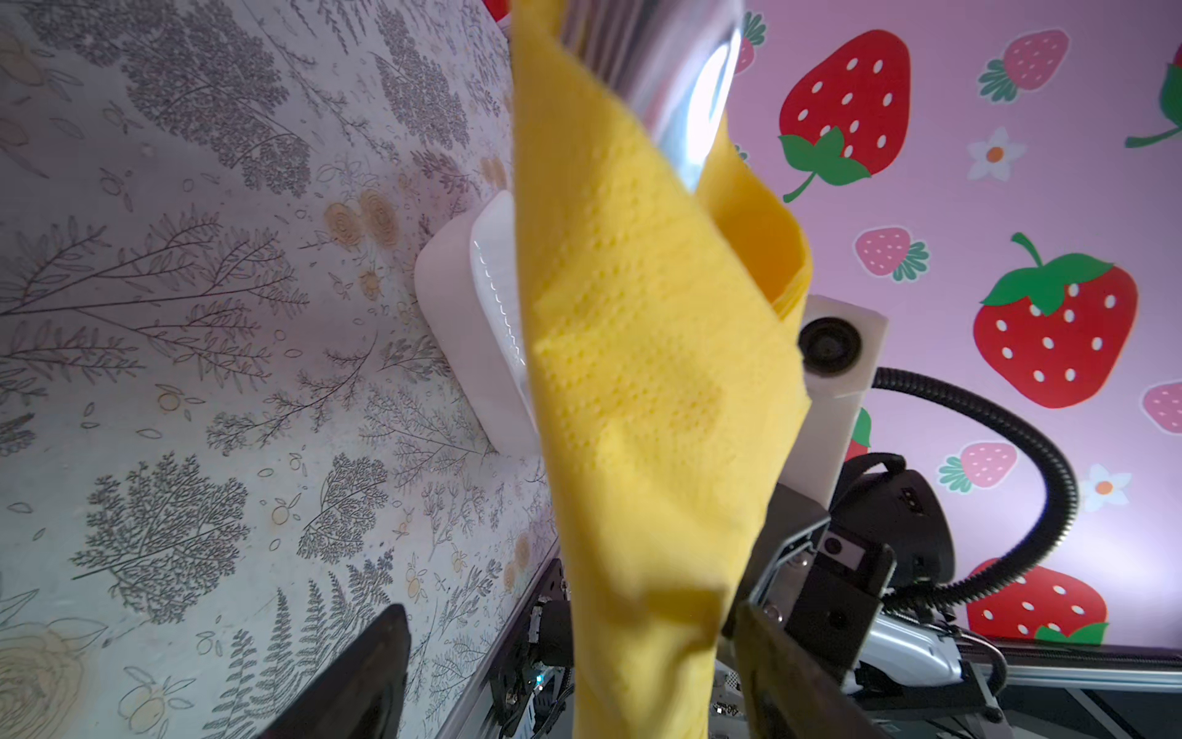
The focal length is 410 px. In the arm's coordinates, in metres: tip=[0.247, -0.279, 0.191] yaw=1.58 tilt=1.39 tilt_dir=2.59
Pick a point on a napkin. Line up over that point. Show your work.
Napkin: pixel (662, 278)
Going straight down, the gripper lands at: (570, 628)
Gap right in the picture: about -0.059 m (measured parallel to the ground, though from here the point appears right of the landing spot)
Gap up in the picture: about 0.036 m
Picture right, in the arm's axes = (cos(yaw), sin(yaw)) = (cos(1.58), sin(1.58)) = (-0.009, 1.000)
Picture up, in the arm's axes = (-sin(yaw), cos(yaw)) = (-1.000, -0.009)
Move = gap right * picture right + gap up * picture up = -0.059 * (-0.009, 1.000) + 0.036 * (-1.000, -0.009) = (-0.035, -0.059) m
Goal = tip + move = (0.247, -0.279) + (-0.035, -0.059) = (0.212, -0.338) m
Length of the move = sqrt((-0.035)^2 + (-0.059)^2) = 0.069 m
Lined up to begin with (within 0.02 m)? 0.069 >= 0.02, so no
